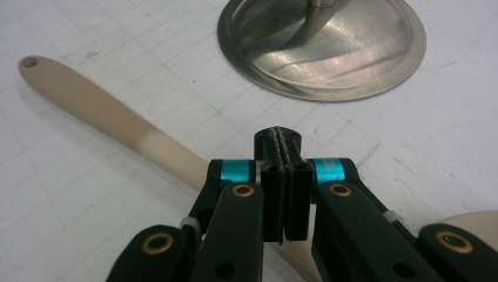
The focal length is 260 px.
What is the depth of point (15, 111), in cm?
15.8
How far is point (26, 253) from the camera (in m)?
0.114
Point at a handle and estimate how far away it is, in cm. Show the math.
Position in the image: (58, 82)
Edges: (105, 133), (123, 104)
Span in pixels = sqrt((123 - 105)^2 + (133 - 104)^2) = 34 px
Actual span ≈ 2.1 cm
Distance from the camera = focal length * actual span / span in pixels = 260 * 2.1 / 34 = 16.1 cm
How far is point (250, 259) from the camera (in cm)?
4.7
